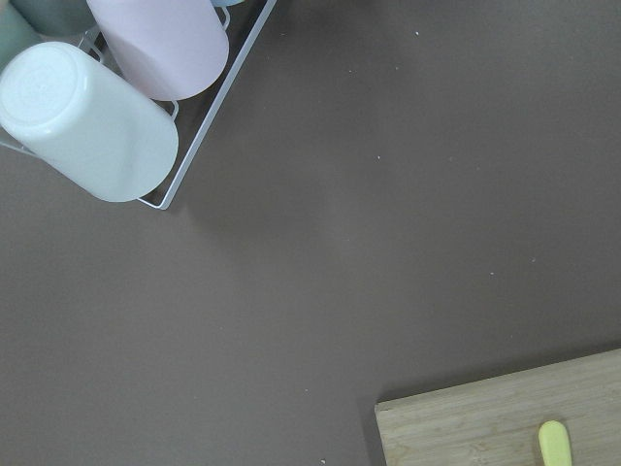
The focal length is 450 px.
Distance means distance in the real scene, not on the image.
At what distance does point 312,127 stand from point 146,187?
6.04 inches

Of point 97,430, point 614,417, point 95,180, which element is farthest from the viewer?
point 97,430

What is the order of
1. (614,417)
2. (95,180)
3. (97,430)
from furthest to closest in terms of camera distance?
(97,430) → (614,417) → (95,180)

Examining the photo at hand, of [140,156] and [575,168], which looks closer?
[140,156]

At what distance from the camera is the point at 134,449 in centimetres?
38.0

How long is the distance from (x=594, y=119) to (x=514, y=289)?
0.513ft

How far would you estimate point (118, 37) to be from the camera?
0.854ft

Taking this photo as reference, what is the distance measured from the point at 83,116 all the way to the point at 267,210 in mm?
175

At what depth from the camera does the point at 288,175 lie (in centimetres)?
38.4

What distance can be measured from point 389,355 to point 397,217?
115 mm

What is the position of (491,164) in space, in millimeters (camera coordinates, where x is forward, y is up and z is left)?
(376, 59, -150)

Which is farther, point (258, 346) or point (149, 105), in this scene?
point (258, 346)

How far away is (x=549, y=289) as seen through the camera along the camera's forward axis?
1.215ft

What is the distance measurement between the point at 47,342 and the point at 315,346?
23.1cm

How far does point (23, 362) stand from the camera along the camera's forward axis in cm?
38.7

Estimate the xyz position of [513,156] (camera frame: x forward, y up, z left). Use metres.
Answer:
(0.376, 0.066, -0.169)

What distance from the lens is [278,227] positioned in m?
0.383

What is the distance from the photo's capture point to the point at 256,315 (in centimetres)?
38.0

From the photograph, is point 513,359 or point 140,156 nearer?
point 140,156

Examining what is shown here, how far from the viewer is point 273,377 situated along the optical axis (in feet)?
1.239

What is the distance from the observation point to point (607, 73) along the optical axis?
375 millimetres

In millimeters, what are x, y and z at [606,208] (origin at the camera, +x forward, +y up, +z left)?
(371, 23, -244)

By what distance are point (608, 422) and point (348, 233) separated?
0.249 metres
